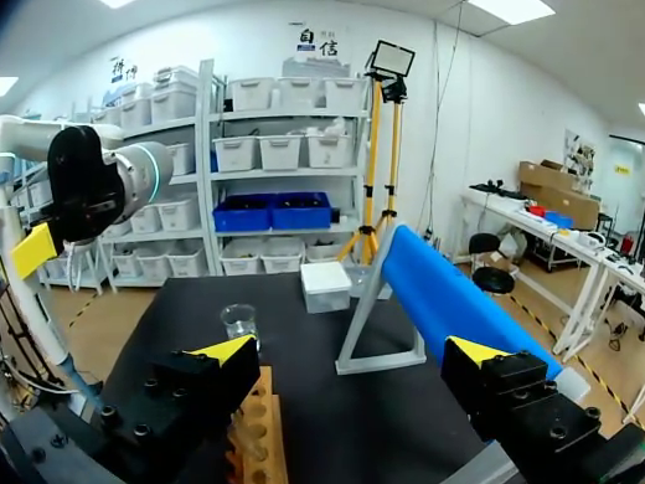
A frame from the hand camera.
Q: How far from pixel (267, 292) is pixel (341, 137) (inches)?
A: 50.6
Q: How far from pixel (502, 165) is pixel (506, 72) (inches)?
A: 47.9
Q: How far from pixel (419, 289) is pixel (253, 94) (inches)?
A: 69.4
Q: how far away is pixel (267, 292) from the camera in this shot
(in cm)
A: 67.4
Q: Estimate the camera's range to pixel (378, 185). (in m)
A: 2.354
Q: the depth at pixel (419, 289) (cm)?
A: 24.0
